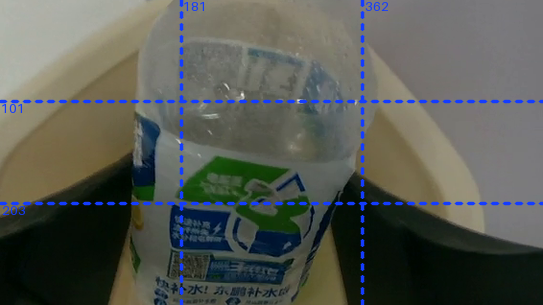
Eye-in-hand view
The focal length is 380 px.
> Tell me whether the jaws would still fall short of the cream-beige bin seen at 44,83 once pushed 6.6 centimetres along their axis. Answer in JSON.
{"answer": false}
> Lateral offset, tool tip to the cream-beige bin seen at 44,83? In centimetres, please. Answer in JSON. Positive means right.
{"right_cm": -8}
